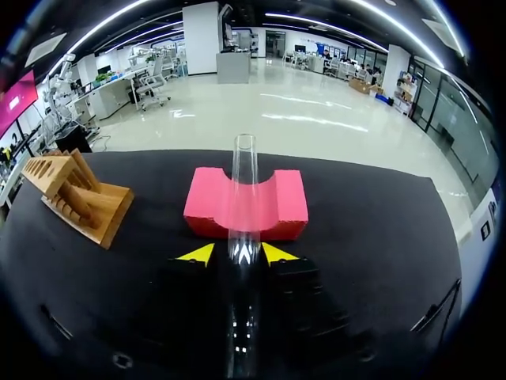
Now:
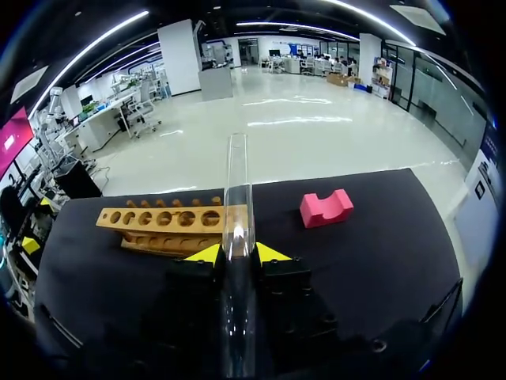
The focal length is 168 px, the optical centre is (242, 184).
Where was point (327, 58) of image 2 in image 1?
[353, 63]
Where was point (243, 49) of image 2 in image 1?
[270, 41]
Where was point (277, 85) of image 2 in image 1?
[298, 80]
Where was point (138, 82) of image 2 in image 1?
[156, 57]
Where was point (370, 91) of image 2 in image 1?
[391, 104]
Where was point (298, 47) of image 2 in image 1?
[325, 48]
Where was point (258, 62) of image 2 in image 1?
[282, 55]
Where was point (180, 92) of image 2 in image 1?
[197, 72]
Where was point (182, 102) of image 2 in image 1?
[197, 82]
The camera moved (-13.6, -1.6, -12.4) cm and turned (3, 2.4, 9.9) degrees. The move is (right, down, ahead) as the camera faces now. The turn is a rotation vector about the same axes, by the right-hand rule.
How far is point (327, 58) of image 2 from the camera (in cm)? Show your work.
Match in image 1: (353, 63)
Lens distortion: too large to triangulate
Depth: about 456.1 cm
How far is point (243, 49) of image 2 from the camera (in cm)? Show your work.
Match in image 1: (270, 41)
Lens distortion: too large to triangulate
Depth: about 499.3 cm
